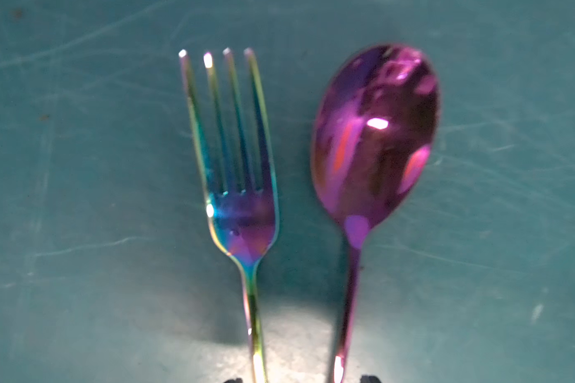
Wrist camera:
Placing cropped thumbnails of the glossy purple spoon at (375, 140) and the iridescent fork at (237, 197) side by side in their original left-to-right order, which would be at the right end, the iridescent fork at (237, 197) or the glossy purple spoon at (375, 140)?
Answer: The glossy purple spoon
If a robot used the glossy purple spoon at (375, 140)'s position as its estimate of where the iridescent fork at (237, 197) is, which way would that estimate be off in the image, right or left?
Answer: Right
